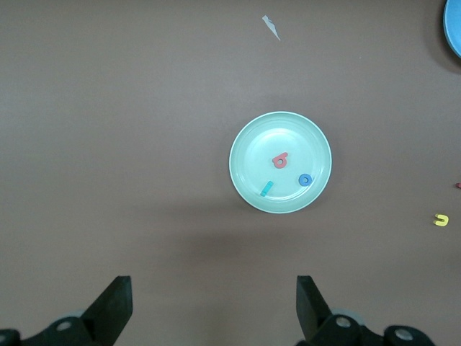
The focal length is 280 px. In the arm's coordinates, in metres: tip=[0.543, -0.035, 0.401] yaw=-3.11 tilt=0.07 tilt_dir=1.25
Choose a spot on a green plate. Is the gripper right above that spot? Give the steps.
Green plate: pixel (282, 185)
Where the gripper would land: (232, 178)
Offset right in the picture ~ 0.100 m
Offset up in the picture ~ -0.021 m
Picture right, in the arm's axes = (cos(yaw), sin(yaw)) = (cos(-3.11), sin(-3.11)) = (-1.000, -0.032)
Picture up, in the arm's axes = (-sin(yaw), cos(yaw)) = (0.032, -1.000)
Move = offset right * picture right + offset up * picture up = 0.100 * (-1.000, -0.032) + (-0.021) * (0.032, -1.000) = (-0.101, 0.018) m
Target = tip + move = (0.543, -0.035) + (-0.101, 0.018) = (0.442, -0.017) m
Length of the move = sqrt((-0.101)**2 + 0.018**2) = 0.103 m
Lined up (within 0.02 m)? 0.103 >= 0.02, so no
